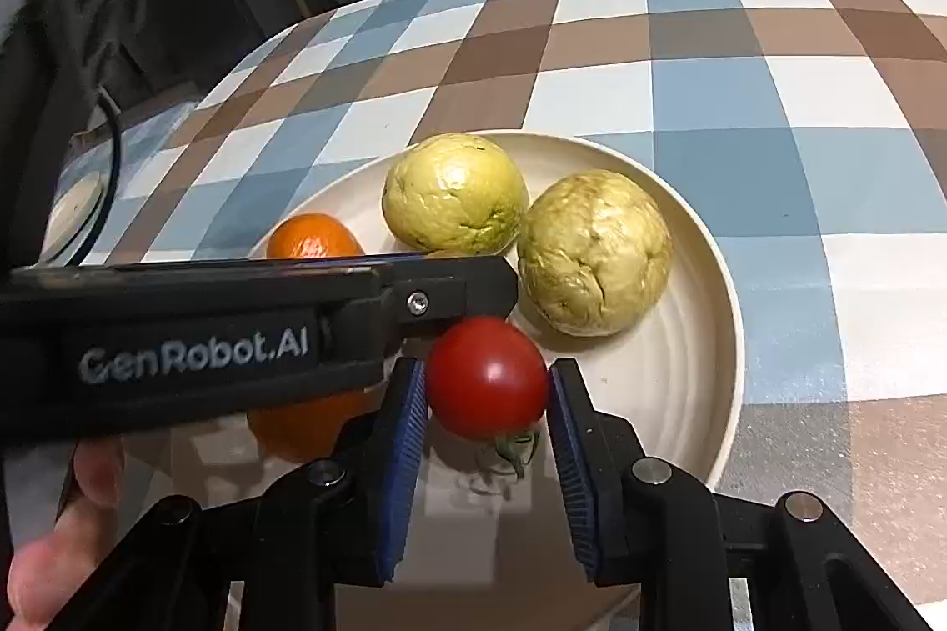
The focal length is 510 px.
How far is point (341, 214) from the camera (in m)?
0.223
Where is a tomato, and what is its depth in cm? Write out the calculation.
Pixel: (487, 377)
Opposite edges: (460, 437), (524, 334)
Size in the image = √((524 − 460)² + (437 − 334)²) = 121 px
Physical size ≈ 2.8 cm
Distance from the camera = focal length × physical size / size in the image = 510 × 2.8 / 121 = 11.8 cm
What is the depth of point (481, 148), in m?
0.175
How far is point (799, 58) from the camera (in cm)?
22.8
